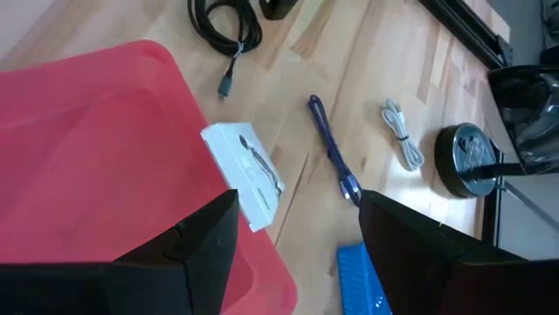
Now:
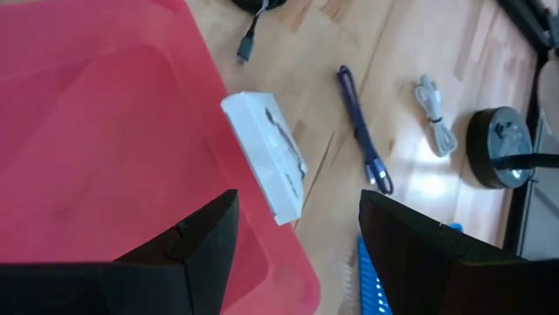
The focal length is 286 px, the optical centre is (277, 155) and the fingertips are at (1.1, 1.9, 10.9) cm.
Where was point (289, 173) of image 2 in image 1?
[260, 188]
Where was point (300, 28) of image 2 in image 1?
[273, 65]
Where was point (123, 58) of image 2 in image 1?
[120, 100]
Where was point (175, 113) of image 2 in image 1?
[164, 144]
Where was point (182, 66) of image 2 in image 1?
[171, 104]
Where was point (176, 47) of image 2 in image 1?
[165, 89]
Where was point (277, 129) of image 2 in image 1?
[251, 152]
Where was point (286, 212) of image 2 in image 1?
[258, 220]
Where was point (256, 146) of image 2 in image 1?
[231, 167]
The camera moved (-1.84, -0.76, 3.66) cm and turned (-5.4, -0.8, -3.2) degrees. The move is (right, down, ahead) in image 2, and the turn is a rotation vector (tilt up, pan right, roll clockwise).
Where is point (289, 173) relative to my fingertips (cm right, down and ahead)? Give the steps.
In image 1: (260, 188)
Lens distortion: small
With the camera's turn undone = (260, 188) rotated by (5.4, 0.8, 3.2) degrees = (263, 160)
Parallax in x = 263 - 289 = -26 px
Pixels from centre = 263 - 277 = -14 px
Depth = (focal length × move right - pixels from centre × move ahead) / parallax = (286 × (-1.84) - (-14) × 3.66) / (-26) = (-526.24 - (-51.24)) / (-26) = -475 / (-26) = 18.3 cm
Right of the camera = (x - centre x) × depth / focal length = (289 - 277) × 18.3 / 286 = 0.8 cm
Down from the camera = (y - centre y) × depth / focal length = (173 - 155) × 18.3 / 286 = 1.2 cm
From the fingertips = (right, down, depth) - fingertips = (0.8, 1.2, 18.3) - (1.1, 1.9, 10.9) = (-0.3, -0.7, 7.4) cm
Between the fingers? no
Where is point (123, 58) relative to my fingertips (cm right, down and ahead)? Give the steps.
In image 1: (120, 100)
Lens distortion: small
With the camera's turn undone = (120, 100) rotated by (5.4, 0.8, 3.2) degrees = (126, 63)
Parallax in y = 63 - 58 = 5 px, too small to triangulate
Estimated depth ≈ 22.7 cm
Right of the camera ≈ -12.4 cm
Down from the camera ≈ -7.8 cm
From the fingertips = (right, down, depth) - fingertips = (-12.4, -7.8, 22.7) - (1.1, 1.9, 10.9) = (-13.5, -9.7, 11.8) cm
Between the fingers? no
